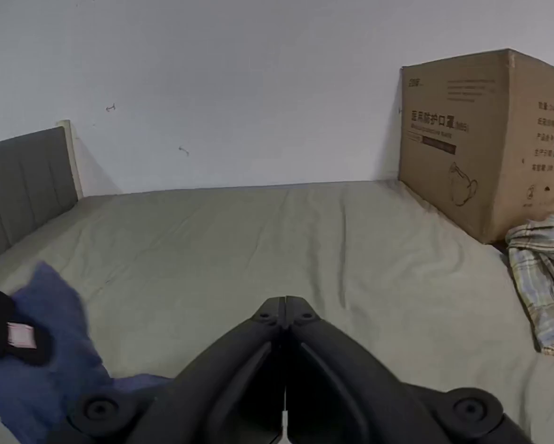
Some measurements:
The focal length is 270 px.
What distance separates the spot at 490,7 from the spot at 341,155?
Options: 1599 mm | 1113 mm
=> 1113 mm
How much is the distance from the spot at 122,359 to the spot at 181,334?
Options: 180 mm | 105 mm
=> 105 mm
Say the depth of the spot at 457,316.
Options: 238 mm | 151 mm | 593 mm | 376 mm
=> 376 mm
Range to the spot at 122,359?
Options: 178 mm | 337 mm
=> 337 mm
